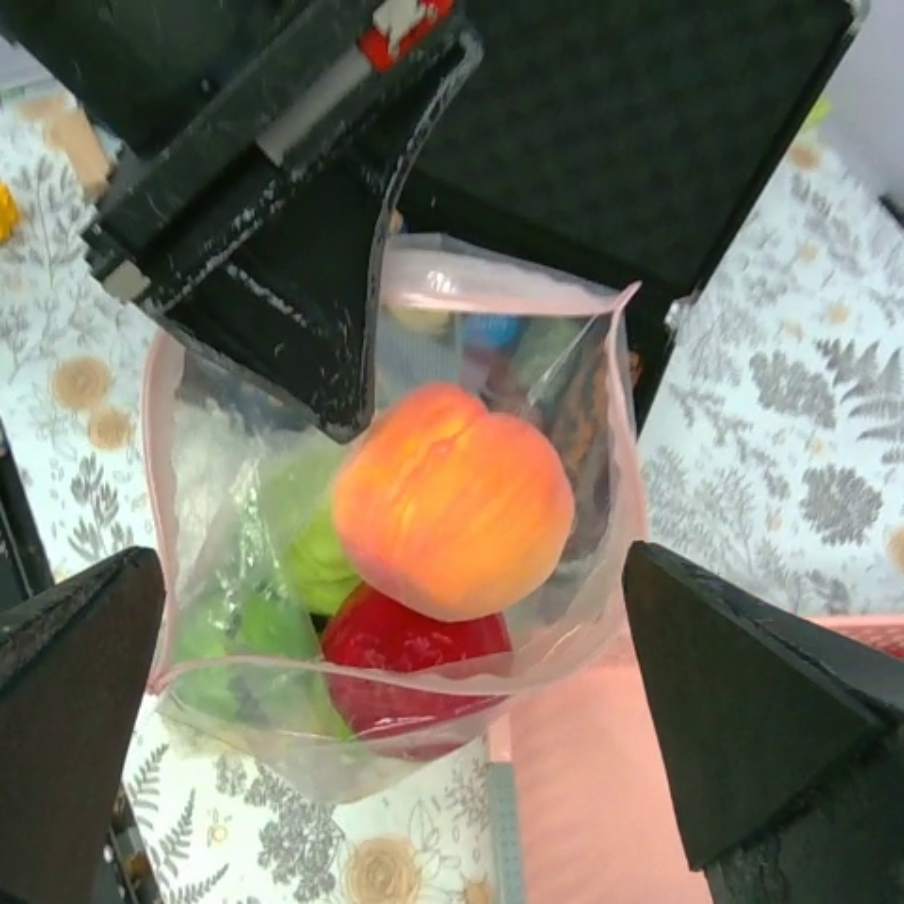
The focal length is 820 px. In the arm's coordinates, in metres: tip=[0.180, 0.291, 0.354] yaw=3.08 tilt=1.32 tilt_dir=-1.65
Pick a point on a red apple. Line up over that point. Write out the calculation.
Red apple: at (379, 635)
Going straight down, the gripper lands at: (345, 753)
Offset right in the picture ≈ 0.007 m
Offset up in the picture ≈ 0.021 m
Picture right, in the arm's axes = (cos(yaw), sin(yaw)) = (cos(3.08), sin(3.08)) = (-0.998, 0.062)
Picture up, in the arm's axes = (-sin(yaw), cos(yaw)) = (-0.062, -0.998)
Move = offset right × picture right + offset up × picture up = 0.007 × (-0.998, 0.062) + 0.021 × (-0.062, -0.998) = (-0.008, -0.021) m
Goal = tip + move = (0.180, 0.291) + (-0.008, -0.021) = (0.172, 0.270) m
Length of the move = √((-0.008)² + (-0.021)²) = 0.022 m
Already lined up (within 0.02 m)? 0.022 ≥ 0.02, so no
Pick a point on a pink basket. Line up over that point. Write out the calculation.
Pink basket: at (601, 842)
Going straight down, the gripper lands at: (345, 753)
Offset right in the picture ≈ 0.145 m
Offset up in the picture ≈ -0.047 m
Picture right, in the arm's axes = (cos(yaw), sin(yaw)) = (cos(3.08), sin(3.08)) = (-0.998, 0.062)
Picture up, in the arm's axes = (-sin(yaw), cos(yaw)) = (-0.062, -0.998)
Move = offset right × picture right + offset up × picture up = 0.145 × (-0.998, 0.062) + (-0.047) × (-0.062, -0.998) = (-0.142, 0.056) m
Goal = tip + move = (0.180, 0.291) + (-0.142, 0.056) = (0.038, 0.347) m
Length of the move = √((-0.142)² + 0.056²) = 0.153 m
Already lined up (within 0.02 m)? 0.153 ≥ 0.02, so no
